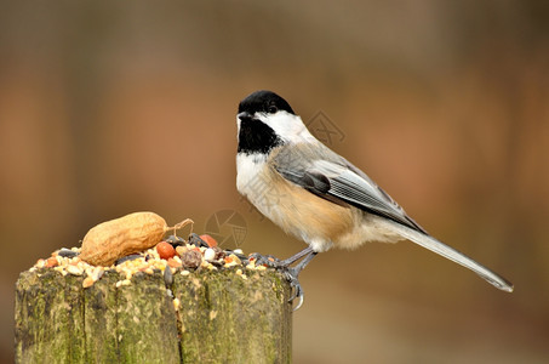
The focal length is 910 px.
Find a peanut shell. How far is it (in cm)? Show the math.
Pixel: (121, 238)
Edges: (80, 254), (165, 221)
Apparent span = √((165 − 80)² + (254 − 221)²) = 91 px
True span ≈ 3.4 cm
Distance from the camera = focal length × true span ÷ apparent span = 910 × 3.4 ÷ 91 = 34.0 cm
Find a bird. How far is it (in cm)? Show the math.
Pixel: (319, 192)
Edges: (236, 124), (510, 291)
Apparent span = √((510 − 236)² + (291 − 124)²) = 321 px
True span ≈ 14.3 cm
Distance from the camera = focal length × true span ÷ apparent span = 910 × 14.3 ÷ 321 = 40.5 cm
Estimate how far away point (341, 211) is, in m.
0.404
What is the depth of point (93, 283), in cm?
30.3
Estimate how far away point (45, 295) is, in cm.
30.2
